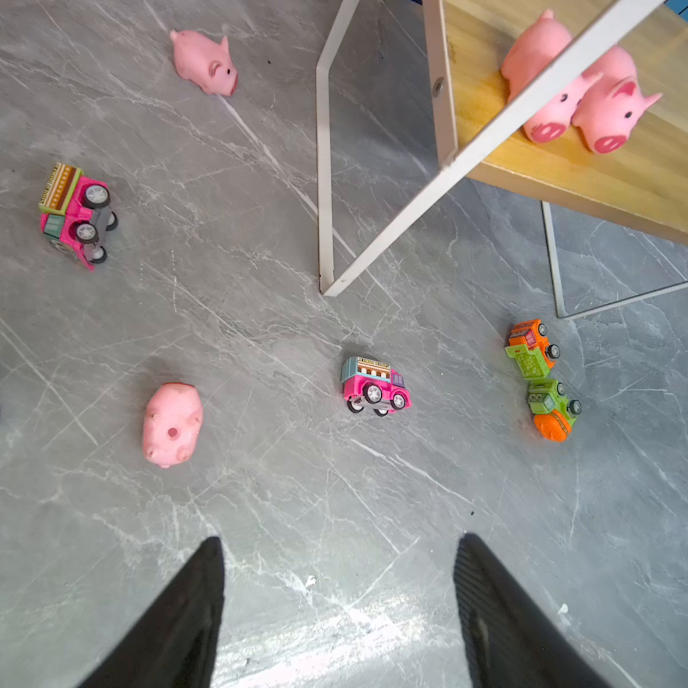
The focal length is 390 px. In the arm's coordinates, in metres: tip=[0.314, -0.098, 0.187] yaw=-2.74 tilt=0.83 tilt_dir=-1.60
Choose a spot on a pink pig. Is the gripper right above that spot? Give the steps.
Pink pig: at (202, 58)
Going straight down, the gripper lands at: (224, 492)
Error right in the picture ≈ -0.041 m
Error up in the picture ≈ 0.277 m
Picture right, in the arm's axes = (cos(yaw), sin(yaw)) = (cos(-2.74), sin(-2.74)) = (-0.920, -0.391)
Picture up, in the arm's axes = (-sin(yaw), cos(yaw)) = (0.391, -0.920)
Move = error right * picture right + error up * picture up = -0.041 * (-0.920, -0.391) + 0.277 * (0.391, -0.920) = (0.146, -0.239) m
Target = tip + move = (0.314, -0.098) + (0.146, -0.239) = (0.460, -0.337) m
Length of the move = sqrt(0.146^2 + (-0.239)^2) = 0.280 m
Lined up (within 0.02 m)? 0.280 >= 0.02, so no
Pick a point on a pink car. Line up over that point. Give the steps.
Pink car: at (374, 388)
Going straight down, the gripper lands at: (224, 492)
Error right in the picture ≈ 0.093 m
Error up in the picture ≈ 0.064 m
Picture right, in the arm's axes = (cos(yaw), sin(yaw)) = (cos(-2.74), sin(-2.74)) = (-0.920, -0.391)
Picture up, in the arm's axes = (-sin(yaw), cos(yaw)) = (0.391, -0.920)
Move = error right * picture right + error up * picture up = 0.093 * (-0.920, -0.391) + 0.064 * (0.391, -0.920) = (-0.061, -0.095) m
Target = tip + move = (0.314, -0.098) + (-0.061, -0.095) = (0.253, -0.193) m
Length of the move = sqrt((-0.061)^2 + (-0.095)^2) = 0.113 m
Lined up to begin with (within 0.02 m)? 0.113 >= 0.02, so no
